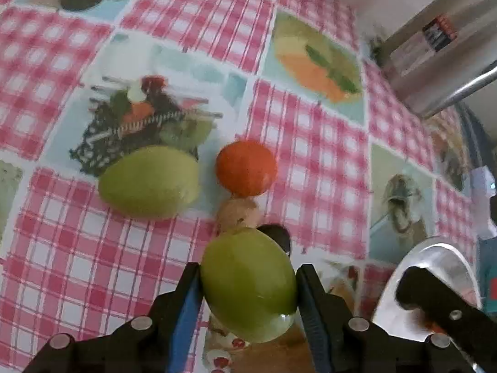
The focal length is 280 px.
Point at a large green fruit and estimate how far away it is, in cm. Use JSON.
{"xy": [247, 275], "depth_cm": 9.8}
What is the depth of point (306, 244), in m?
0.19
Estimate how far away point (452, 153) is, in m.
0.34
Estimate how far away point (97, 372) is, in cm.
6.0
